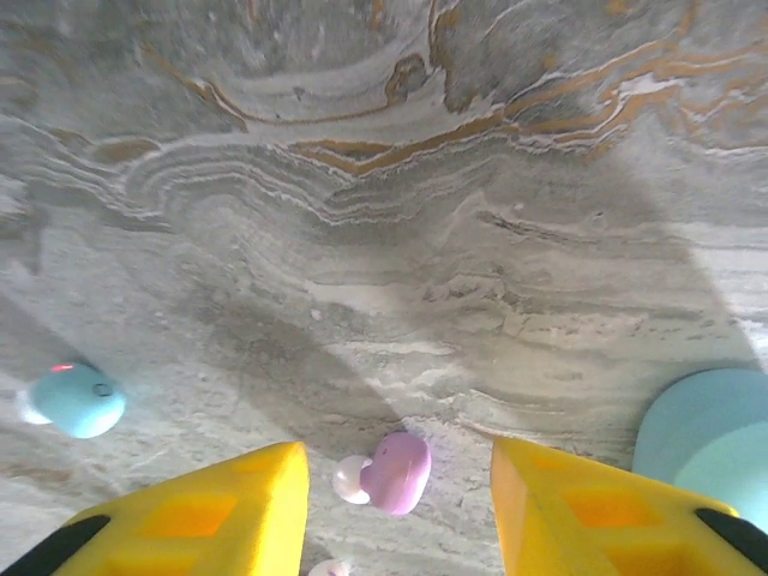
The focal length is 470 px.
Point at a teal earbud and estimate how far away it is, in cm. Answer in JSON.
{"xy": [76, 400], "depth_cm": 11.6}
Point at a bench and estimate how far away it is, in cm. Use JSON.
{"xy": [396, 180], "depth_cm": 10.1}
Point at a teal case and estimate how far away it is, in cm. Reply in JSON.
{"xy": [708, 438], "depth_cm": 9.1}
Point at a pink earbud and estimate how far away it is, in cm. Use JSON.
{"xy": [396, 474], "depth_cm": 11.4}
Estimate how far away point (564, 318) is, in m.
0.109
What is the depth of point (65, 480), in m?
0.144
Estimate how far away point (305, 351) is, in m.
0.119
